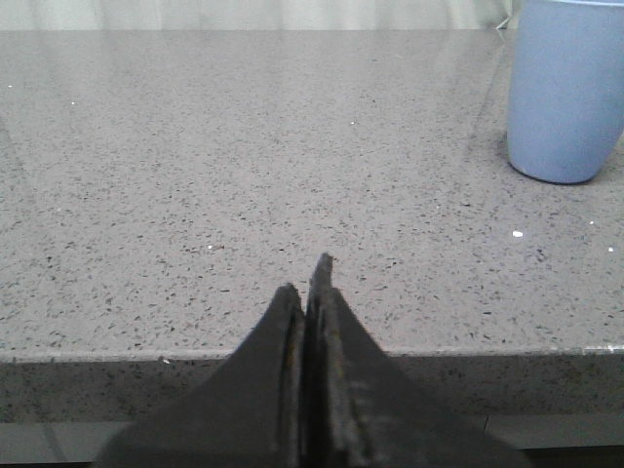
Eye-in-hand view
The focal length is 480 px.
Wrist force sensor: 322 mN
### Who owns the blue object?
I can't tell from the photo who owns it.

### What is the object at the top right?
Cup

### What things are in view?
A blue cup on a speckled stone surface, with a dark gripper at the bottom.

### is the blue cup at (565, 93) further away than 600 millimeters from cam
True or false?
false

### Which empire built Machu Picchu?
Machu Picchu was built by the Inca Empire.

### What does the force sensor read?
322 mN

